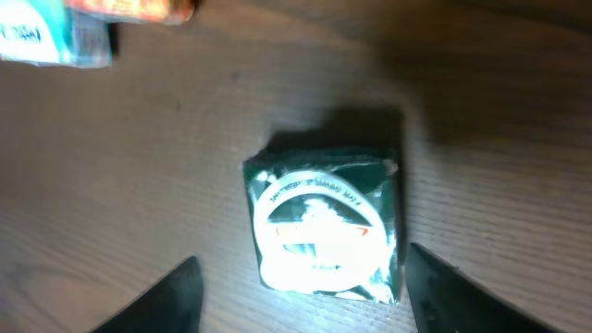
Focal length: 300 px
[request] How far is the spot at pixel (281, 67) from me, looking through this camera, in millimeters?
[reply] 134 mm.
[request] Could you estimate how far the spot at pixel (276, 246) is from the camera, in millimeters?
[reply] 130 mm.
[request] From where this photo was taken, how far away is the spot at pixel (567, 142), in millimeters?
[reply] 107 mm.
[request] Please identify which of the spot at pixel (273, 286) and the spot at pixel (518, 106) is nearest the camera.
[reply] The spot at pixel (518, 106).
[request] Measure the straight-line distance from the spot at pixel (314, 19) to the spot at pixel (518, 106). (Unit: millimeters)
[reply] 85 mm.
